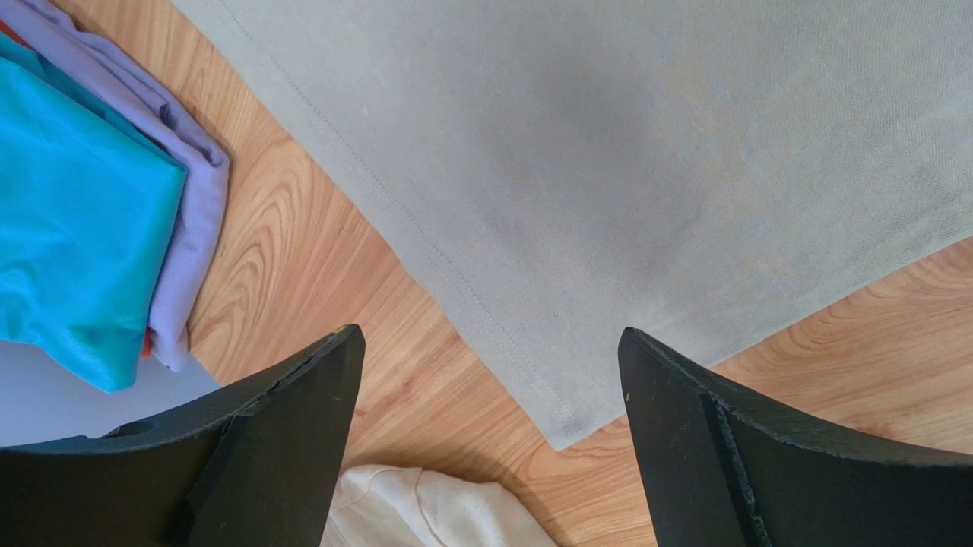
With a reach of 400 millimeters from the fingertips, would the gripper be able to touch the teal cotton t-shirt seen at x=93, y=181 without moving the arm? Format: JSON
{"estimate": true}
Which way do you shift the gripper sideways to widen the gap between it and the lilac shirt seen at x=82, y=54? Format: JSON
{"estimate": "right"}
